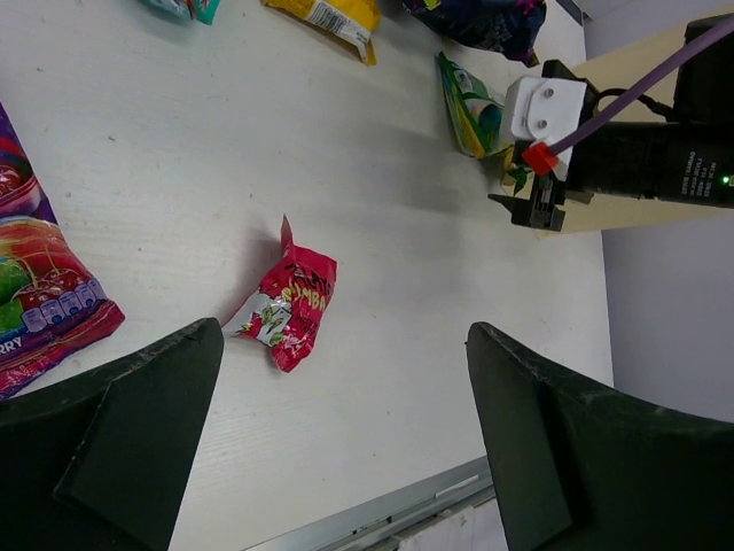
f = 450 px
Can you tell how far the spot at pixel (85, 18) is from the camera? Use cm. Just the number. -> 26.2
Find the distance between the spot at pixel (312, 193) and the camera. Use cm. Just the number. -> 36.4
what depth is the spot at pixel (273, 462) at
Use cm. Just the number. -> 32.0
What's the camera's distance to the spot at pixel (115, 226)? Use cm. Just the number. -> 26.4
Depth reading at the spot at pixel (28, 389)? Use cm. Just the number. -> 22.8
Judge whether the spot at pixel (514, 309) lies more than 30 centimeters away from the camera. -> Yes
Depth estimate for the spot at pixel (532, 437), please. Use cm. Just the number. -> 9.3
